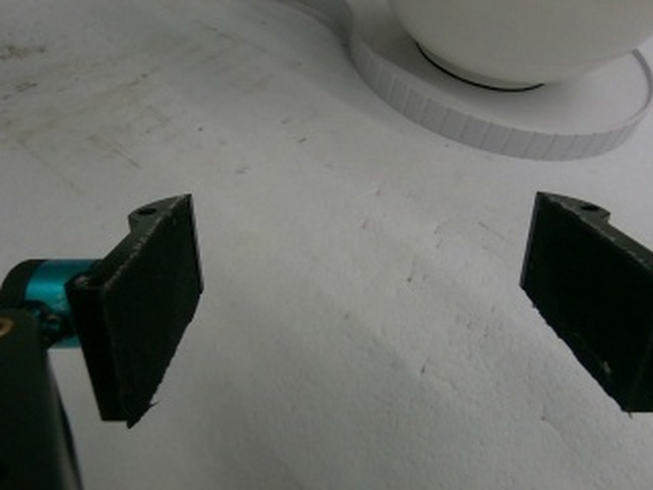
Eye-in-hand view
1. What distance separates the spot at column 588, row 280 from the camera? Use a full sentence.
The spot at column 588, row 280 sits 87 millimeters from the camera.
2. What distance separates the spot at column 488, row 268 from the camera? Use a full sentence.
The spot at column 488, row 268 sits 161 millimeters from the camera.
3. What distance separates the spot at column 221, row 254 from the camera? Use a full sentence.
The spot at column 221, row 254 sits 151 millimeters from the camera.
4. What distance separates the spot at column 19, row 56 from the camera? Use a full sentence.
The spot at column 19, row 56 sits 210 millimeters from the camera.
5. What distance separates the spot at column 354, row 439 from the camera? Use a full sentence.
The spot at column 354, row 439 sits 119 millimeters from the camera.
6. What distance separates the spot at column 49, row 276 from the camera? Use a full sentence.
The spot at column 49, row 276 sits 78 millimeters from the camera.
